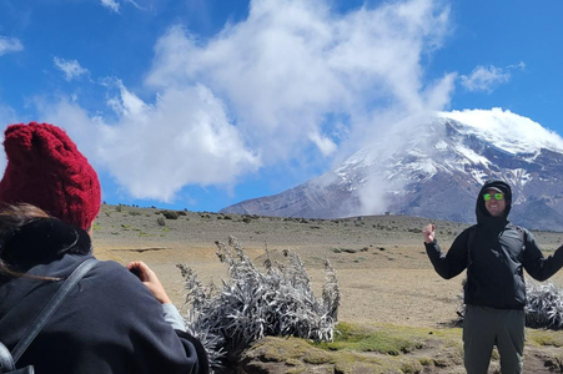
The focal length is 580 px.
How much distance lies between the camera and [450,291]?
13693 mm

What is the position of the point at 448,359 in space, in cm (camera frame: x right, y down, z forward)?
(165, 171, 551)

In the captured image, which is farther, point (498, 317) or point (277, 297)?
point (277, 297)

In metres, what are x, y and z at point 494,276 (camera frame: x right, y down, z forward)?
(1.54, 0.64, 4.03)

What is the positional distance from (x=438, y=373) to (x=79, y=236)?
4558 millimetres

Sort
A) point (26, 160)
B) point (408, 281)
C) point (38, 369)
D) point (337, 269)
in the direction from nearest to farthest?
point (38, 369) < point (26, 160) < point (408, 281) < point (337, 269)

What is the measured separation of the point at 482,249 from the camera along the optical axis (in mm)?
4214

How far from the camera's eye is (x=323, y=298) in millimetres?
6455

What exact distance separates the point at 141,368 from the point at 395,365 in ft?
13.9

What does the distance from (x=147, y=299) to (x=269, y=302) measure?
458cm

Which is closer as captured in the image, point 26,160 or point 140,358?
point 140,358

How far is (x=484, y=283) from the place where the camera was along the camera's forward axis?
406 centimetres

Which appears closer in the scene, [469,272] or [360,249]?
[469,272]

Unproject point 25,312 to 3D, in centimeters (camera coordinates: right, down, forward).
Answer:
(-56, 28, 134)

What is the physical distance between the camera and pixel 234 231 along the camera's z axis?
38049 mm

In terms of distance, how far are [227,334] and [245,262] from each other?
0.85 m

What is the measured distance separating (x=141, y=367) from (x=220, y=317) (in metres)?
4.52

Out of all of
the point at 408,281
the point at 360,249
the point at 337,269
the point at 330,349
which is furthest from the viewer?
the point at 360,249

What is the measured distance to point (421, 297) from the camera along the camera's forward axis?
12.5 meters

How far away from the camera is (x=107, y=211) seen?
44.6 metres

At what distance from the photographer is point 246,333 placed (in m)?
5.70

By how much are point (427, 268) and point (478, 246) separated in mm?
17758

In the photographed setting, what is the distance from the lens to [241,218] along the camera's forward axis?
160ft
